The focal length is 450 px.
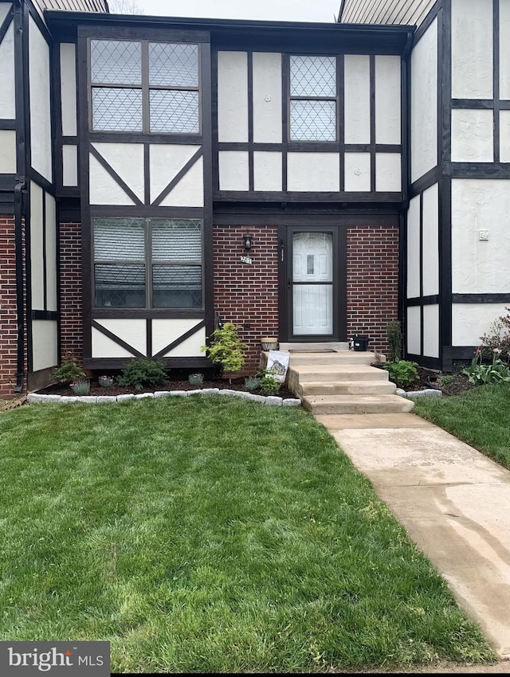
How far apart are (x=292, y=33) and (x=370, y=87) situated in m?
1.61

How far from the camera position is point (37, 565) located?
2178 millimetres

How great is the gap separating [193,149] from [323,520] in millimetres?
6274

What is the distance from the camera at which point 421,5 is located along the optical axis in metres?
7.52

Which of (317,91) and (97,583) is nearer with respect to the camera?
(97,583)

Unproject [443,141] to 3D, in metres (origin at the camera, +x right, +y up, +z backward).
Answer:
(2.85, 2.98, -6.79)

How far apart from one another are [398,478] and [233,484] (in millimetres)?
1276

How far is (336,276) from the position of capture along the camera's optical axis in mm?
8281

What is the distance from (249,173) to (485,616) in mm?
7371

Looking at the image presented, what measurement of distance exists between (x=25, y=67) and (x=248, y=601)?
24.5 feet

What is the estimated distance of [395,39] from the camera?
25.6 ft

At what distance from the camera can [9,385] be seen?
6.41 m

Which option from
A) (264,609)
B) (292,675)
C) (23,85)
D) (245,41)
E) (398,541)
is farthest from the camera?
(245,41)

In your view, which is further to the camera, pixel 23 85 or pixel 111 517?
pixel 23 85

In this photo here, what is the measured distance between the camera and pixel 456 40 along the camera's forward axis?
6.70 meters

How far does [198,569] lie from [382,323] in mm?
6913

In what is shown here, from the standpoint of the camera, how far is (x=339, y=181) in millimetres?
8016

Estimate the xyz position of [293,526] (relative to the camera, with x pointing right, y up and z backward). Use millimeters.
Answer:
(220, -1069, -2559)

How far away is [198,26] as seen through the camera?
285 inches

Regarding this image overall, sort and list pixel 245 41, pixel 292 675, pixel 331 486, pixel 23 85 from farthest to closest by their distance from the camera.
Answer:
pixel 245 41
pixel 23 85
pixel 331 486
pixel 292 675

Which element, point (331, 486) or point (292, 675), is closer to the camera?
point (292, 675)

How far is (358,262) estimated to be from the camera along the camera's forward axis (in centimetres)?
831

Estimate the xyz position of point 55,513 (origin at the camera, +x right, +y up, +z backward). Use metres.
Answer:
(-1.22, -1.07, -2.75)
